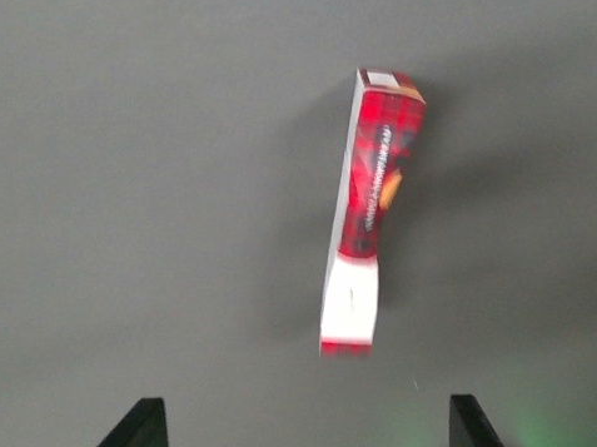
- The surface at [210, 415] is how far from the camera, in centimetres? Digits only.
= 56.0
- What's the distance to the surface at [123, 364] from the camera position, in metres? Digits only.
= 0.532
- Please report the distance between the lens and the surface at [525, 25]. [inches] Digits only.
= 14.9
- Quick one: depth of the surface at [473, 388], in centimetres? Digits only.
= 53.5
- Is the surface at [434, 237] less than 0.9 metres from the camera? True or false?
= True.
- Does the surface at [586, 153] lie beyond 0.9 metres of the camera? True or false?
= False.
